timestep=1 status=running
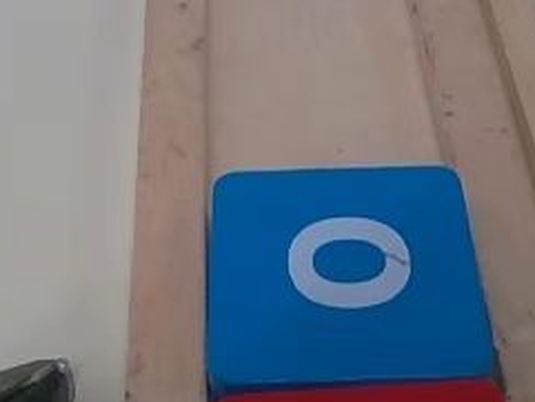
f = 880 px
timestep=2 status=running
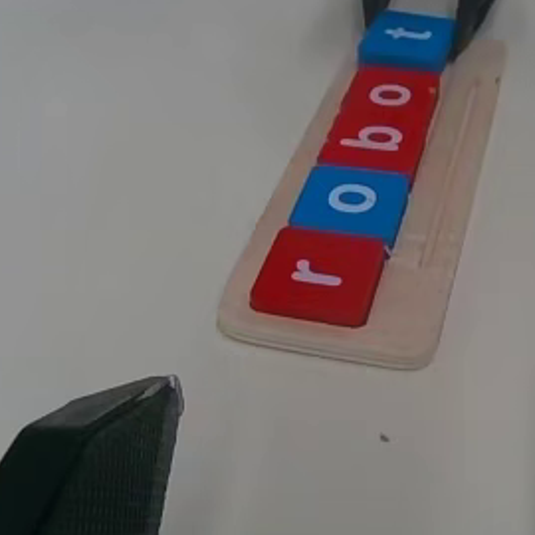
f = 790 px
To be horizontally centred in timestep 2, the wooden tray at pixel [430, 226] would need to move left.
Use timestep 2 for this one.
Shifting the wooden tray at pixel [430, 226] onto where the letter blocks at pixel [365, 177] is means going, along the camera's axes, 21mm left, 18mm up and 9mm forward.
